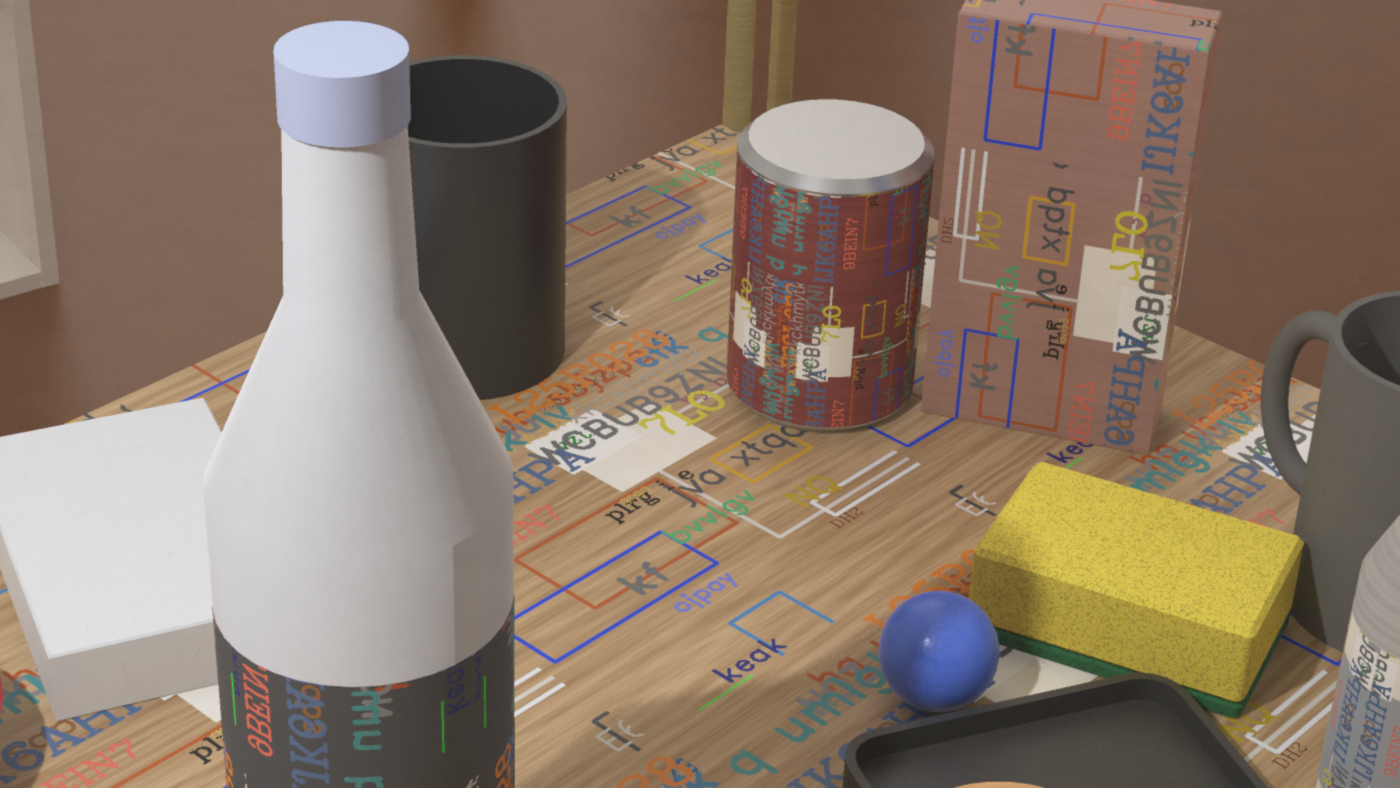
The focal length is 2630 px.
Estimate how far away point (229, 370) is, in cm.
103.7
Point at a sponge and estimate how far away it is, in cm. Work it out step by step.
Location: (1136, 585)
Opposite edges: (982, 538), (1282, 632)
Size in pixels = √((1282 − 982)² + (632 − 538)²) = 314 px
Real size ≈ 10.7 cm
Depth = focal length × real size / size in pixels = 2630 × 10.7 / 314 = 89.6 cm
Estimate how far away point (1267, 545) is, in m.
0.897
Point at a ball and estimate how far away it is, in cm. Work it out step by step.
Location: (938, 651)
Opposite edges: (896, 608), (981, 694)
Size in pixels = √((981 − 896)² + (694 − 608)²) = 121 px
Real size ≈ 3.9 cm
Depth = focal length × real size / size in pixels = 2630 × 3.9 / 121 = 84.8 cm
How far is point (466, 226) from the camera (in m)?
0.983
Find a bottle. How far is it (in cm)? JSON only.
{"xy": [358, 476], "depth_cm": 61.4}
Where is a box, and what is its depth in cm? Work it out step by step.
Location: (1066, 214)
Opposite edges: (941, 196), (1188, 233)
Size in pixels = √((1188 − 941)² + (233 − 196)²) = 250 px
Real size ≈ 9.1 cm
Depth = focal length × real size / size in pixels = 2630 × 9.1 / 250 = 95.7 cm
